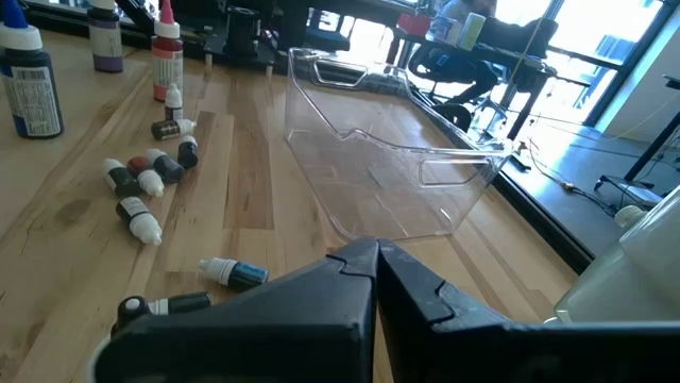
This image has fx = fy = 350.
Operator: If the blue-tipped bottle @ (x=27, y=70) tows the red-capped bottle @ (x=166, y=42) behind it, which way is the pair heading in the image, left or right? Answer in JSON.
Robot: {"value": "left"}
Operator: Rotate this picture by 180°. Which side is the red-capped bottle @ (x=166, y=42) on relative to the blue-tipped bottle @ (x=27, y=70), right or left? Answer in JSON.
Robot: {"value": "left"}
